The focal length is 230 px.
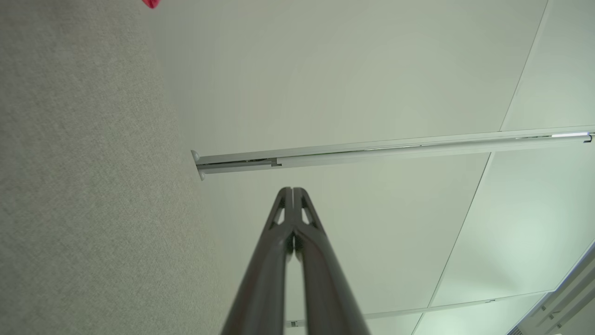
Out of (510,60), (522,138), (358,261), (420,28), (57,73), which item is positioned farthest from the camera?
(358,261)

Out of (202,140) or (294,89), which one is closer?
(294,89)

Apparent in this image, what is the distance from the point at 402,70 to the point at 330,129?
259 millimetres

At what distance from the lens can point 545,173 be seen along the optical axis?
86.3cm

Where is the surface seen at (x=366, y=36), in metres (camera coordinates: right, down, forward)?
(0.180, -0.370, 0.596)

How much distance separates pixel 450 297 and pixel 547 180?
780mm

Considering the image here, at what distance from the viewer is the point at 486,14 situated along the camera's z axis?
576 millimetres

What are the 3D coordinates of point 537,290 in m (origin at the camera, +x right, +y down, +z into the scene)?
(1.382, 0.662, 1.251)

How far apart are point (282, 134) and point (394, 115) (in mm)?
355

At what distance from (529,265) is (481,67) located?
120.3cm

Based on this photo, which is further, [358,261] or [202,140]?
[358,261]

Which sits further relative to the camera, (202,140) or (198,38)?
(202,140)

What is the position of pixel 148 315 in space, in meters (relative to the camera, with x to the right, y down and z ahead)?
(-0.147, 0.135, 0.216)

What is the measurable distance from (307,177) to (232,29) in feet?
1.591

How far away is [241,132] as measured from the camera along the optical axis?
0.707 m

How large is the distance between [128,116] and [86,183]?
9.0 centimetres

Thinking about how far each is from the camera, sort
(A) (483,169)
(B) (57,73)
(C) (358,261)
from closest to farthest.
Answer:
(B) (57,73)
(A) (483,169)
(C) (358,261)

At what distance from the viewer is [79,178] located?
163 millimetres

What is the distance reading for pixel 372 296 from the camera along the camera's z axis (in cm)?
119.8

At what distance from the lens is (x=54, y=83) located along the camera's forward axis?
150 mm

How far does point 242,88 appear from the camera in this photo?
25.27 inches

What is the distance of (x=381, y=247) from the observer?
3.333 ft

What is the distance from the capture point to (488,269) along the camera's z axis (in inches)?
45.61
